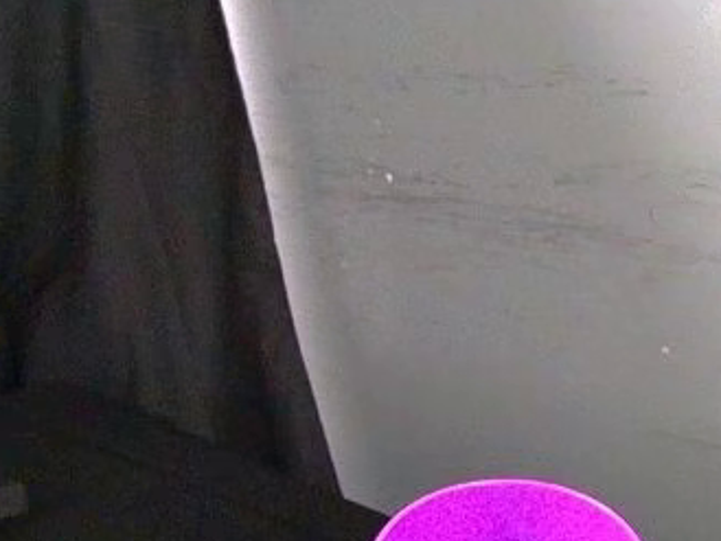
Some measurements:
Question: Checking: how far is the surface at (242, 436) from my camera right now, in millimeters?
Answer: The camera is 1048 millimeters from the surface at (242, 436).

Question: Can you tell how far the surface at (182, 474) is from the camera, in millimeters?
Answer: I'd estimate 750 millimeters.

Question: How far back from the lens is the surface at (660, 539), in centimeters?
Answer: Approximately 84.2 centimeters.

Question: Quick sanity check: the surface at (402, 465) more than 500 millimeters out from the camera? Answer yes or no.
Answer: Yes.

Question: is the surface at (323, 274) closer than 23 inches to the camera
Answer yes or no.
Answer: No.

